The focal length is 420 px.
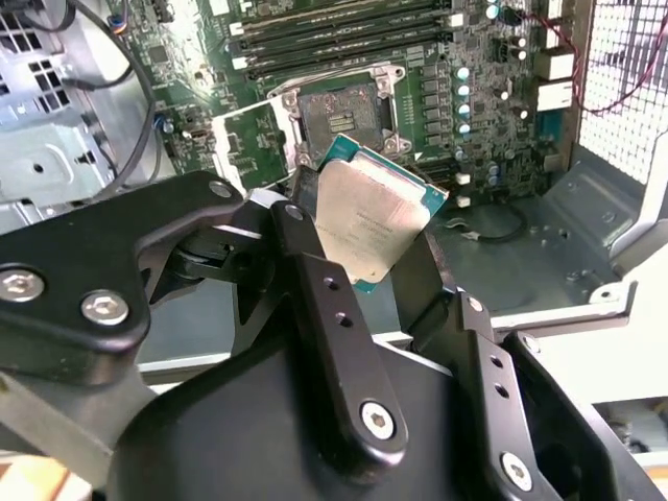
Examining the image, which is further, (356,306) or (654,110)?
(654,110)

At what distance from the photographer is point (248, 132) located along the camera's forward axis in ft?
1.068

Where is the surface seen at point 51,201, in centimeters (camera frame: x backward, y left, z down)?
(-26.9, 18.4, -3.1)

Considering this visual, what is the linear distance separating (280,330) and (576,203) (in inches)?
9.82

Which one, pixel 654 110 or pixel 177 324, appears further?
pixel 177 324

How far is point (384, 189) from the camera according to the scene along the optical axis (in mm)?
140

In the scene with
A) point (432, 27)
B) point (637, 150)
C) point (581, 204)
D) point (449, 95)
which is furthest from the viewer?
point (449, 95)

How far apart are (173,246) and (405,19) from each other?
261mm

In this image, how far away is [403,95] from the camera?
309 millimetres

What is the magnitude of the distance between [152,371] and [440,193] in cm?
20.7

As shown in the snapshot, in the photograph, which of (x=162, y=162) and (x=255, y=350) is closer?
(x=255, y=350)

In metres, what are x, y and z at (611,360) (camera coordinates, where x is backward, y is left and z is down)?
(-0.243, -0.165, 0.067)

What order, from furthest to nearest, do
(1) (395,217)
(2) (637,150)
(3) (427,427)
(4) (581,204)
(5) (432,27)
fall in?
(5) (432,27)
(4) (581,204)
(2) (637,150)
(1) (395,217)
(3) (427,427)

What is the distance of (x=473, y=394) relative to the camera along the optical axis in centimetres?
8.1

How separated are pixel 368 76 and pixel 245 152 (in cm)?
11.3

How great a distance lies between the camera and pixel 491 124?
1.048ft

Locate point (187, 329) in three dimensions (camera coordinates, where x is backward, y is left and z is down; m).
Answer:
(-0.289, 0.101, 0.057)

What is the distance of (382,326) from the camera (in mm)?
243

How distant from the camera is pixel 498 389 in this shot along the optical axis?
0.086 metres

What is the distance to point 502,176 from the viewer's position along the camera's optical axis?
34.1 cm

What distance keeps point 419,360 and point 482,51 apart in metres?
0.275

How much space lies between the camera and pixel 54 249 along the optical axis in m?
0.067
